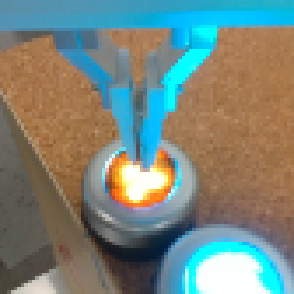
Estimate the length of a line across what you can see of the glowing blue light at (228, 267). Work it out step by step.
Actual span ≈ 4.0 cm
Edges: (187, 267), (274, 267)
Span in the image = 274 − 187 = 87 px
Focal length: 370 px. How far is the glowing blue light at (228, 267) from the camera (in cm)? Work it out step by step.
Depth = focal length × actual span / span in the image = 370 × 4.0 / 87 = 17.0 cm
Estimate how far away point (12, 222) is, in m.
1.25
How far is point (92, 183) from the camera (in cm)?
21.1
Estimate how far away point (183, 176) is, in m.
0.21
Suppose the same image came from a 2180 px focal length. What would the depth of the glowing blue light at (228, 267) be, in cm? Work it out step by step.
Depth = focal length × actual span / span in the image = 2180 × 4.0 / 87 = 100.2 cm
